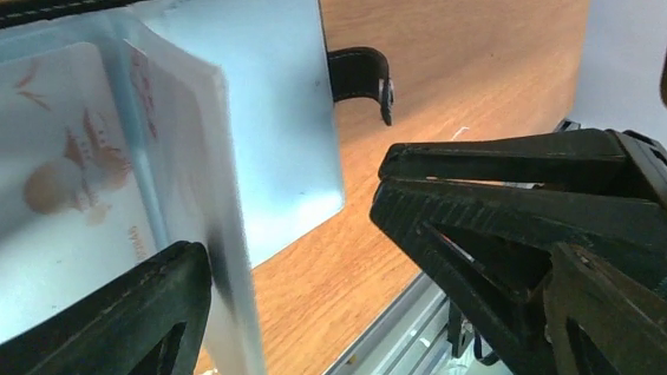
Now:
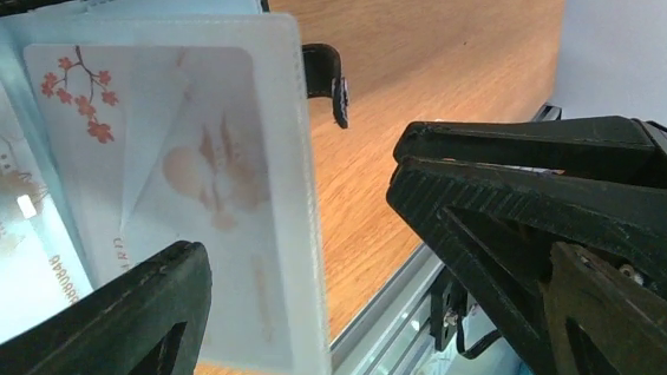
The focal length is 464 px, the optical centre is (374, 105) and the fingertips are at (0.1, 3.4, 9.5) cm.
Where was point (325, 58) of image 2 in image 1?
[371, 60]
